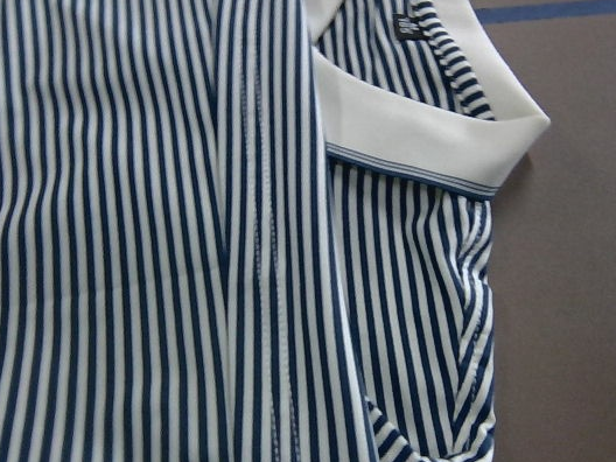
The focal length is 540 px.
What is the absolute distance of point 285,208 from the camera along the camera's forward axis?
21.4 cm

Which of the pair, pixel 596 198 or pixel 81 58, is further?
pixel 81 58

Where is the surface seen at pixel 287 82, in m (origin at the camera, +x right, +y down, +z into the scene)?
(-0.009, -0.064, 0.233)

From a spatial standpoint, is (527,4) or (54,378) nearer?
(54,378)

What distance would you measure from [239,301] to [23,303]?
3.22 inches

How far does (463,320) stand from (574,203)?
0.253ft

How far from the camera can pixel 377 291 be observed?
20.8 cm

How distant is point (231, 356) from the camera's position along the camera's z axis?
0.19 m

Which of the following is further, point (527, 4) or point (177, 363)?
point (527, 4)

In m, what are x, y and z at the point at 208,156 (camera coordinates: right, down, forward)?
(-0.043, -0.032, 0.234)

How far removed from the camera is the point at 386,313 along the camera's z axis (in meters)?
0.20

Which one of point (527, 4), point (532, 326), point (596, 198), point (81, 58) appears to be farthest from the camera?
point (527, 4)

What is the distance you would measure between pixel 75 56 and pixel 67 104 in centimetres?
2.5

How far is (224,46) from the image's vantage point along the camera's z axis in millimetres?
246

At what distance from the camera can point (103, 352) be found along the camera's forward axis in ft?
0.65

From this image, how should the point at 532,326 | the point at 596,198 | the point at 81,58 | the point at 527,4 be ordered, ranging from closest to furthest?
the point at 532,326, the point at 596,198, the point at 81,58, the point at 527,4

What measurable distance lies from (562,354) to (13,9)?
0.28 meters

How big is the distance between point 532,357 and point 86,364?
163mm

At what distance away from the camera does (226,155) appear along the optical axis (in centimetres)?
22.7

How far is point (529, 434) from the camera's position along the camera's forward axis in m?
0.19

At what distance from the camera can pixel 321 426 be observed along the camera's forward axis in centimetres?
17.7

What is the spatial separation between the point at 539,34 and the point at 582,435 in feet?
0.62

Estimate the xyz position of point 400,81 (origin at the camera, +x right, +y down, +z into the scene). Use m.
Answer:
(0.043, -0.069, 0.246)
